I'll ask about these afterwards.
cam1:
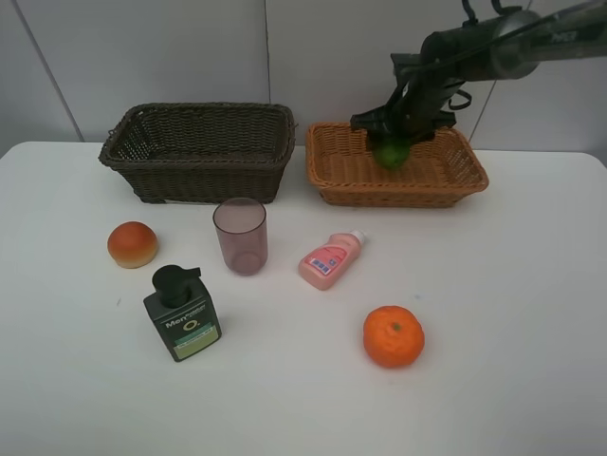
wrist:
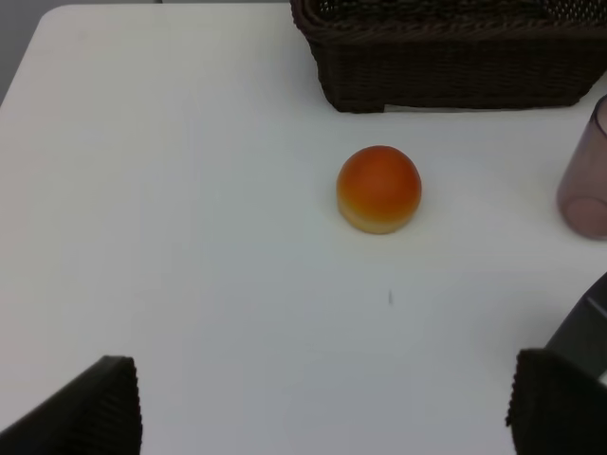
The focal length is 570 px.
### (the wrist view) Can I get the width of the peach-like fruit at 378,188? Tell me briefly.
Close to 2.5 inches.

